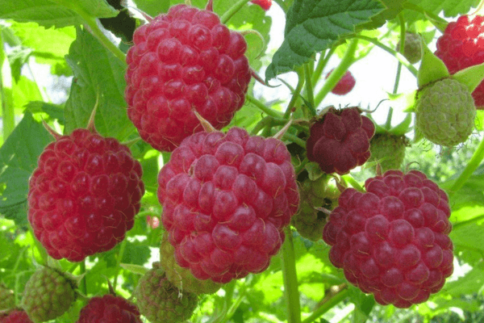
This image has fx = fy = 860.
the unripe green raspberry at (x=445, y=112) camera depth - 15.9 centimetres.
greater camera distance (the raspberry at (x=227, y=202), the green leaf at (x=95, y=85)) - The green leaf.
depth to the green stem at (x=398, y=69) - 19.1 centimetres.
d(the green stem at (x=398, y=69), the unripe green raspberry at (x=445, y=112)) - 3.5 centimetres.
sensor-to-point (x=426, y=249) distance - 14.5 centimetres.
point (x=223, y=252) depth estimate - 12.7 centimetres.
sensor-to-point (x=315, y=137) distance - 14.7 centimetres.
